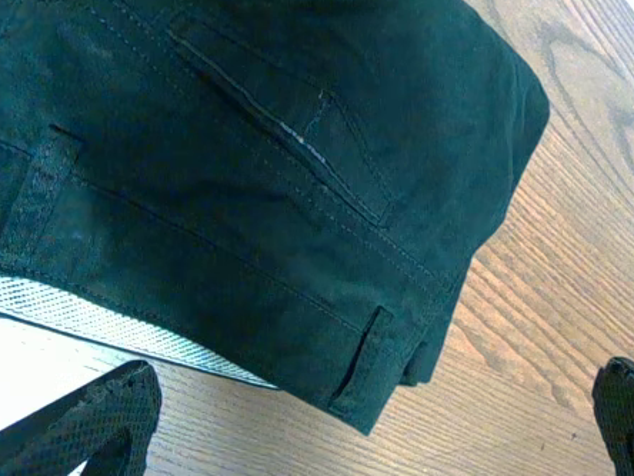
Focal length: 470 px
L/R offset from the fingertips to the black garment seen at 227,137 (centimeters):
left by 6.2
the black garment seen at 227,137 forward separation from the gripper tips along the gripper's pointing direction (centimeters):
11.7
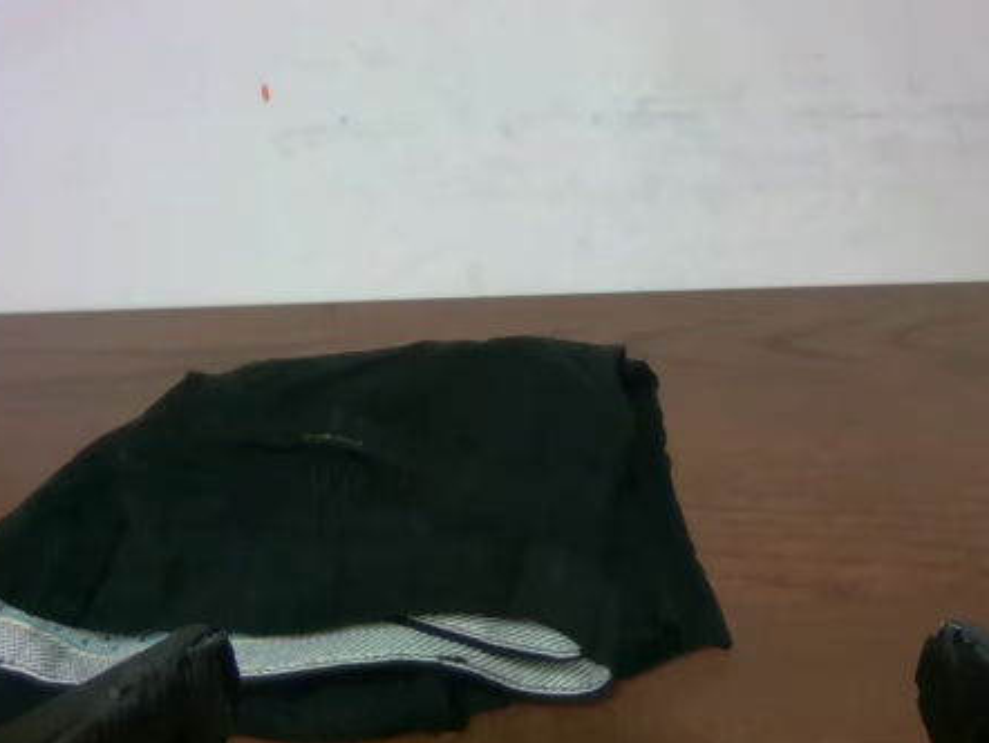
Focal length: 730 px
L/R offset from the fingertips to the black garment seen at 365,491 (centimeters):
left by 8.9
the black garment forward separation from the gripper tips along the gripper's pointing direction (centimeters):
18.2
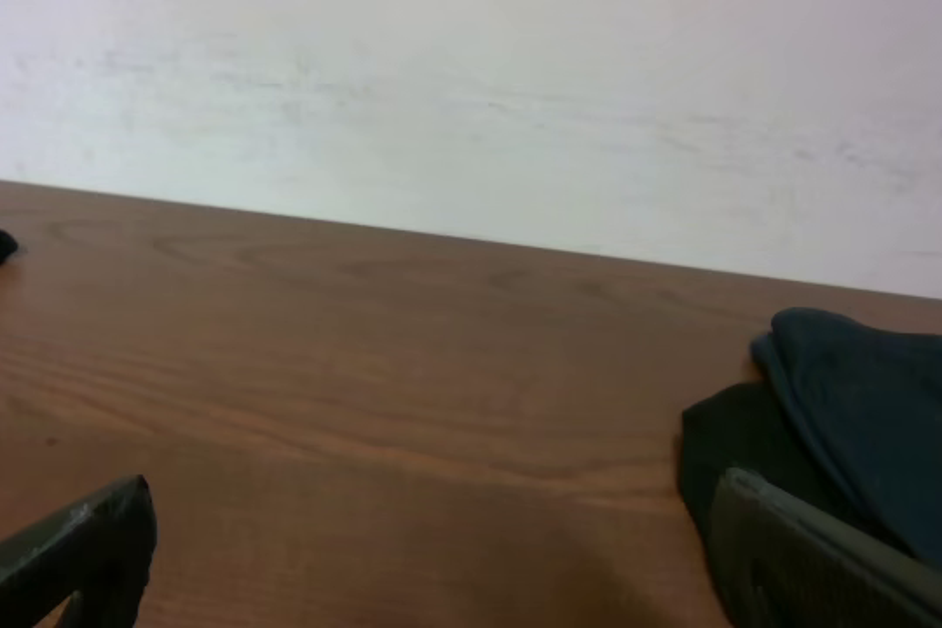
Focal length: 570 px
L/R offset from the fingertips to the dark cloth seen at 883,391 (centimeters):
right by 28.2
the dark cloth seen at 883,391 forward separation from the gripper tips along the gripper's pointing direction (centimeters):
22.7
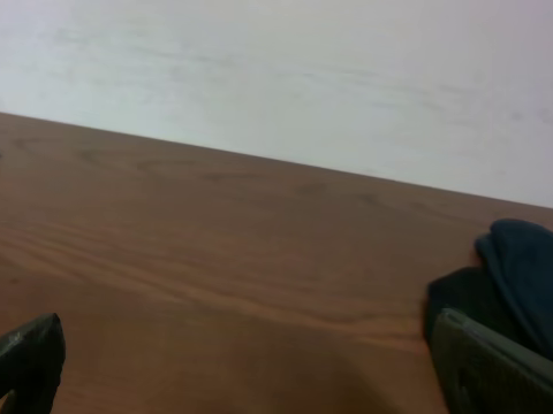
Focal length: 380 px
L/R offset from the fingertips to the dark cloth seen at 551,269 (centimeters):
right by 28.7
the dark cloth seen at 551,269 forward separation from the gripper tips along the gripper's pointing direction (centimeters):
22.2
